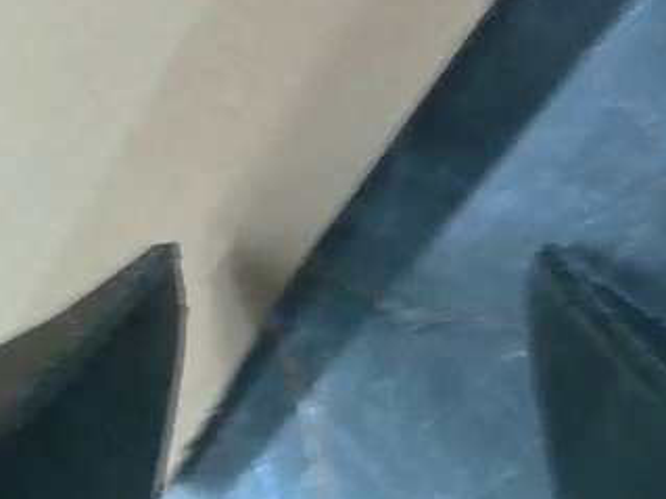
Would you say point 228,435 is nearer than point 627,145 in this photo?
No

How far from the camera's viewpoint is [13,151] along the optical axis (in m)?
0.206

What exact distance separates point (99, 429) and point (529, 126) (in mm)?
86

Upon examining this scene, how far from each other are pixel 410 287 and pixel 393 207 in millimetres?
15

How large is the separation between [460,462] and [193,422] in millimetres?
58

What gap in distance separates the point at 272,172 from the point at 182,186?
0.85 inches

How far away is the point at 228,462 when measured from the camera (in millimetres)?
188

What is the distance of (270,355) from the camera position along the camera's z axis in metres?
0.180

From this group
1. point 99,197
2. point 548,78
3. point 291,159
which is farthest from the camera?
point 99,197

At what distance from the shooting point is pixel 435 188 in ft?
0.523

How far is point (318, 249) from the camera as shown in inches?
6.78

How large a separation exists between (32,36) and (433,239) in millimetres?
104

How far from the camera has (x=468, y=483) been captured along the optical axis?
0.164m

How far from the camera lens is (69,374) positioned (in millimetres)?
93

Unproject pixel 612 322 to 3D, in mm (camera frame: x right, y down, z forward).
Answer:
(33, 8, 107)

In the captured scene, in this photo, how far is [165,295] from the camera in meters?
0.133

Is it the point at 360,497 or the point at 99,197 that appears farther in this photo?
the point at 99,197

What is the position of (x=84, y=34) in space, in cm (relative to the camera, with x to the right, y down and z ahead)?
(-5.3, -4.6, 19.2)

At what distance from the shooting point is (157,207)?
189mm

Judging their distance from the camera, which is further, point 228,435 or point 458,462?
point 228,435

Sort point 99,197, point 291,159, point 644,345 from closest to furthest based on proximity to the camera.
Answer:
point 644,345
point 291,159
point 99,197

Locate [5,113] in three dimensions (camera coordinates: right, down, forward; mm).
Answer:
(-75, -31, 206)
